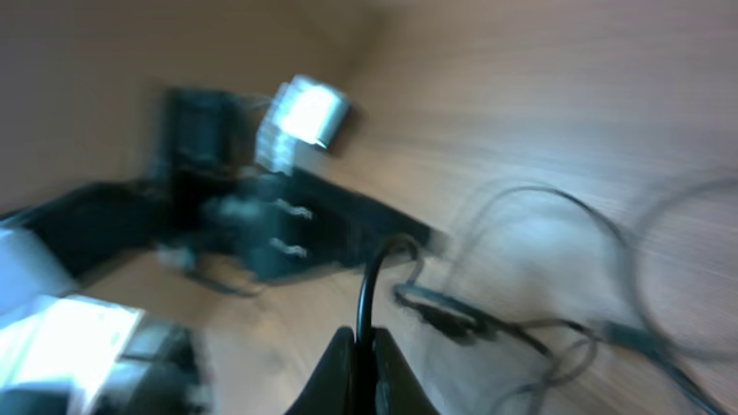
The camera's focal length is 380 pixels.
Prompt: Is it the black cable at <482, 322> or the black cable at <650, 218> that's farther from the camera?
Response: black cable at <482, 322>

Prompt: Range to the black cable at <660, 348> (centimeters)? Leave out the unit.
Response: 23.7

